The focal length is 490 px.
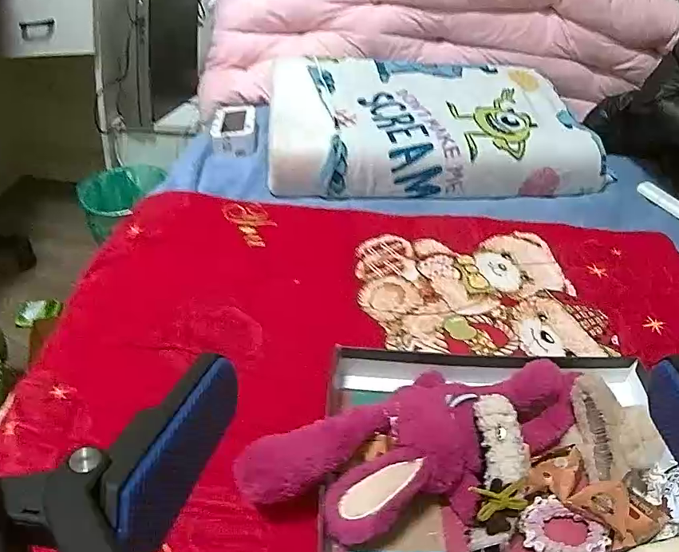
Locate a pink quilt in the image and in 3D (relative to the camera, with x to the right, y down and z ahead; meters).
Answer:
[466, 0], at (0.262, -0.610, 0.932)

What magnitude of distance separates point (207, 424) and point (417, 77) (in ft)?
3.026

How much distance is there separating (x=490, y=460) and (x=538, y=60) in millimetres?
971

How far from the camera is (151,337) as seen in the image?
486 mm

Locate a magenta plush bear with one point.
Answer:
[426,443]

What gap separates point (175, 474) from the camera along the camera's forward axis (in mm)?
87

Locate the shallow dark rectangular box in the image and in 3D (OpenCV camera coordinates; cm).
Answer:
(482, 360), at (13.2, 8.2, 44.4)

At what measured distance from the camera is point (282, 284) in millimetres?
567

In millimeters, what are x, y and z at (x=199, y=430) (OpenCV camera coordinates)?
(-31, 33, 99)

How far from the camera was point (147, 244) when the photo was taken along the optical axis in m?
0.605

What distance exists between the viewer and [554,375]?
1.297 feet

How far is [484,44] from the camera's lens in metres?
0.984

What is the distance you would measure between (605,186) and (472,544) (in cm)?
76.4

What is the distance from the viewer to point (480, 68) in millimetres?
960

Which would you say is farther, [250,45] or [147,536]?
[250,45]

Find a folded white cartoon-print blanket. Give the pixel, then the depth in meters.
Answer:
[434, 132], 0.755 meters

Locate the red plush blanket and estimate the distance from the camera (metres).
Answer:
[250,287], 0.560 metres

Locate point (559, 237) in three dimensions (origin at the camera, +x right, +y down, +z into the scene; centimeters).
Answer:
(32.4, -5.3, 67.0)

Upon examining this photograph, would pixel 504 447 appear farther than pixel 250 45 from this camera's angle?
No

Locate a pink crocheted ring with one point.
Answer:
(558, 526)

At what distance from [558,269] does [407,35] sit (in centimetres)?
68.0

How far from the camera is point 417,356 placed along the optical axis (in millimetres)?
449
